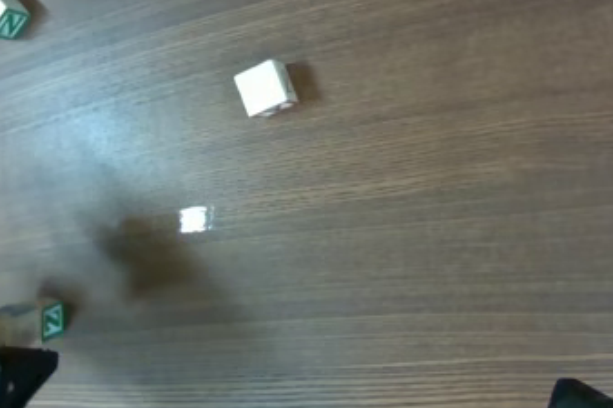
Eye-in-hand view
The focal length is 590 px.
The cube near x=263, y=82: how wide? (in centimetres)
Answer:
roughly 3.5cm
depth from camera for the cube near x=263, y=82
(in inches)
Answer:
roughly 15.9in
